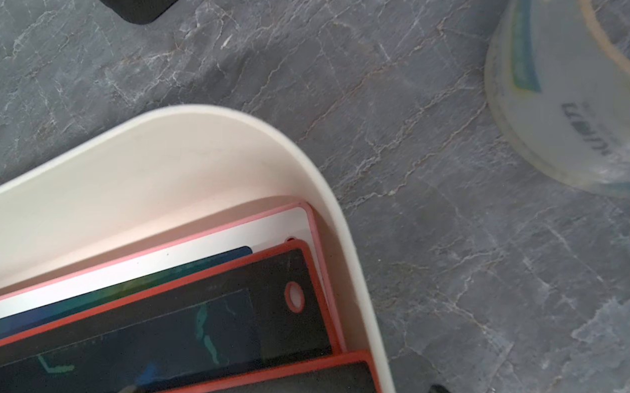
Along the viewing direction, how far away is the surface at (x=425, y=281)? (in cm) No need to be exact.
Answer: About 15 centimeters
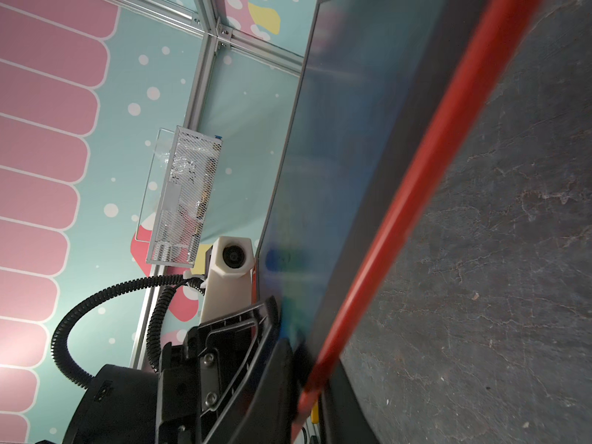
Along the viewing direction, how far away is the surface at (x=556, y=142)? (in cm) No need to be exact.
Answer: About 19 centimeters
